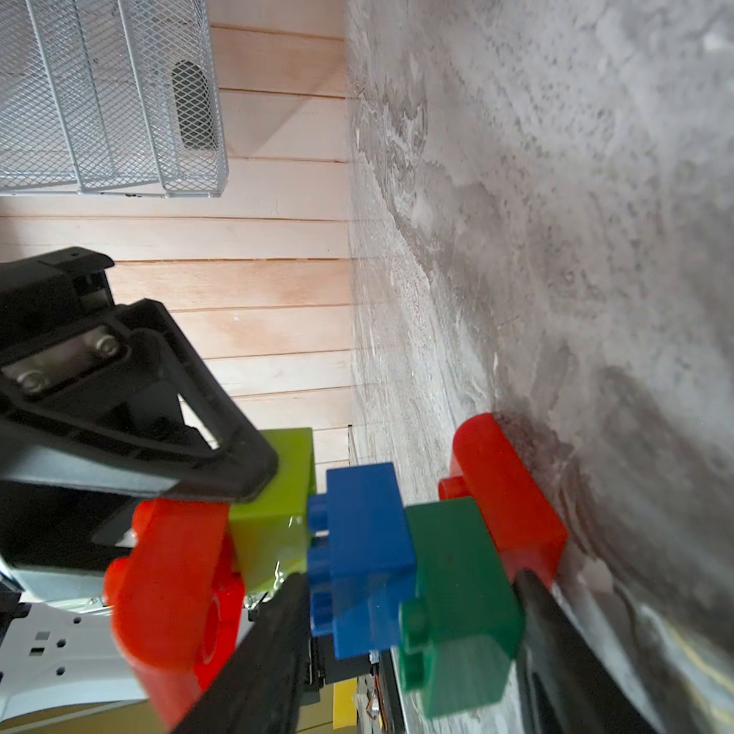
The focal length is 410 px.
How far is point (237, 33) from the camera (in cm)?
43.1
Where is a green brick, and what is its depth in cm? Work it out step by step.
Pixel: (464, 618)
Endpoints: (400, 607), (520, 608)
Apparent size = √((520 − 400)² + (608 − 607)²) = 120 px
True size ≈ 2.4 cm
Distance = focal length × true size / apparent size = 410 × 2.4 / 120 = 8.2 cm
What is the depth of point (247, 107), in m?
0.464
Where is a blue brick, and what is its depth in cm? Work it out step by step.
Pixel: (362, 561)
Endpoints: (307, 564), (415, 557)
Apparent size = √((415 − 307)² + (564 − 557)²) = 108 px
True size ≈ 2.4 cm
Distance = focal length × true size / apparent size = 410 × 2.4 / 108 = 9.1 cm
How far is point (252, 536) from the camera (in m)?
0.102
